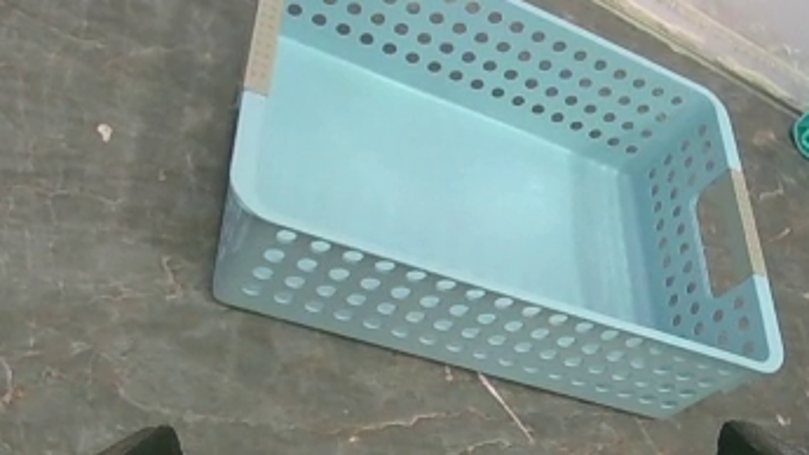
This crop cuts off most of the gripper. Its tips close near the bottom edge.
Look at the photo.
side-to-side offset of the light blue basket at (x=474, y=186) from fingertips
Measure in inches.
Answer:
Right 0.5 in.
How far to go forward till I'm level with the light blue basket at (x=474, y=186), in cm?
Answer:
33.6 cm.
